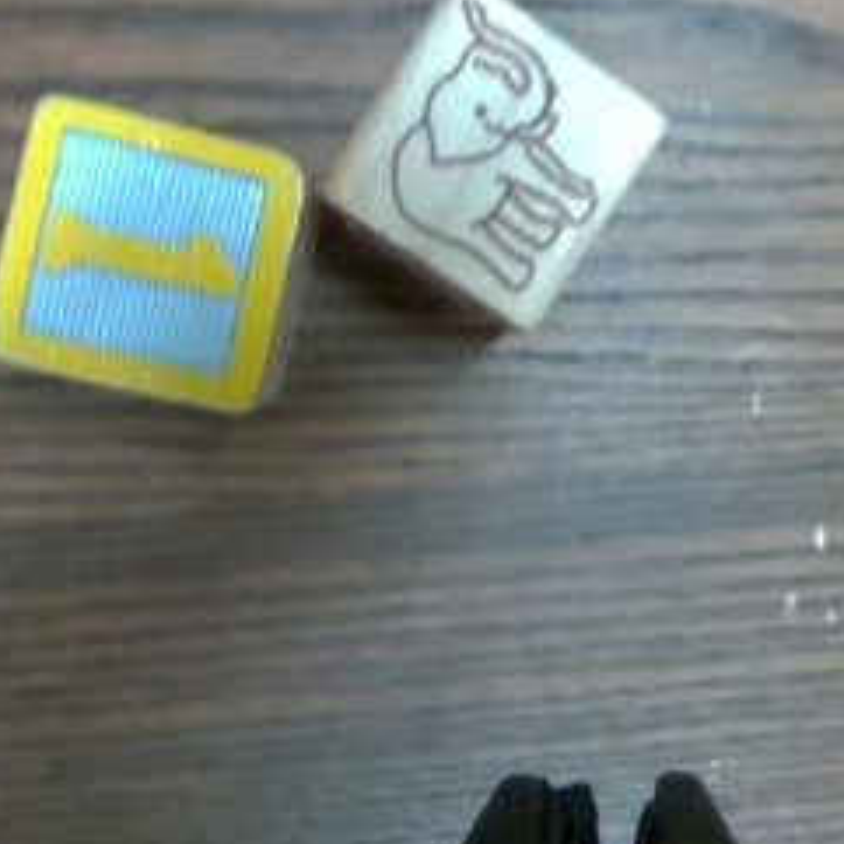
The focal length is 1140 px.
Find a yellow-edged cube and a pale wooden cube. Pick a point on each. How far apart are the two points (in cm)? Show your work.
Yellow-edged cube: pixel (155, 264), depth ~ 12.6 cm
Pale wooden cube: pixel (506, 138), depth ~ 13.0 cm
Difference in the image plane ~ 4.1 cm
Depth difference = 13.0 - 12.6 = 0.4 cm
Straight-line distance = sqrt(difference in the image plane**2 + depth difference**2) = sqrt(4.1**2 + 0.4**2) = 4.1 cm
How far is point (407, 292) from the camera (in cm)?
15.9
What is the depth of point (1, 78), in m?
0.149
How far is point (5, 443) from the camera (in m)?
0.152
